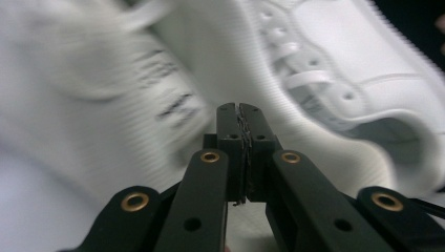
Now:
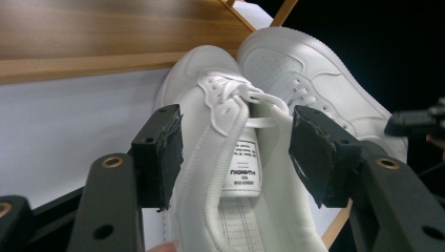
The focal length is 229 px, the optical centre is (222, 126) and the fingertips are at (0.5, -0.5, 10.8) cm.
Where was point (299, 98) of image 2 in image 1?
[270, 46]
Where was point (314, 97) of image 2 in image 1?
[295, 43]
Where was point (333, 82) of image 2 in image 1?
[331, 13]
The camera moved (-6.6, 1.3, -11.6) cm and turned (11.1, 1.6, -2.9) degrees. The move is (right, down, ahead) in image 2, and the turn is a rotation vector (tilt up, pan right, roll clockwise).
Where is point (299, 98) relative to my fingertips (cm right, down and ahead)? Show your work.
In image 1: (270, 46)
Lens distortion: small
With the camera's turn undone = (270, 46) rotated by (-11.1, -1.6, 2.9) degrees = (264, 96)
Shift in x = 264 − 299 = -35 px
Pixels from centre = 264 − 222 = 42 px
Depth = (focal length × move right − pixels from centre × move ahead) / shift = (229 × (-6.6) − 42 × (-11.6)) / (-35) = (-1511.4 − (-487.2)) / (-35) = -1024.2 / (-35) = 29.3 cm
Right of the camera = (x − centre x) × depth / focal length = (299 − 222) × 29.3 / 229 = 9.9 cm
Down from the camera = (y − centre y) × depth / focal length = (98 − 126) × 29.3 / 229 = -3.6 cm
From the fingertips = (right, down, depth) − fingertips = (9.9, -3.6, 29.3) − (0.5, -0.5, 10.8) = (9.4, -3.1, 18.5) cm
Between the fingers? no
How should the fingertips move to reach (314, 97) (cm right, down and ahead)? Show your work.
In image 1: (295, 43)
Lens distortion: small
With the camera's turn undone = (295, 43) rotated by (-11.1, -1.6, 2.9) degrees = (288, 94)
Shift in x = 288 − 314 = -26 px
Pixels from centre = 288 − 222 = 66 px
Depth = (focal length × move right − pixels from centre × move ahead) / shift = (229 × (-6.6) − 66 × (-11.6)) / (-26) = (-1511.4 − (-765.6)) / (-26) = -745.8 / (-26) = 28.7 cm
Right of the camera = (x − centre x) × depth / focal length = (314 − 222) × 28.7 / 229 = 11.5 cm
Down from the camera = (y − centre y) × depth / focal length = (97 − 126) × 28.7 / 229 = -3.6 cm
From the fingertips = (right, down, depth) − fingertips = (11.5, -3.6, 28.7) − (0.5, -0.5, 10.8) = (11.0, -3.1, 17.9) cm
Between the fingers? no
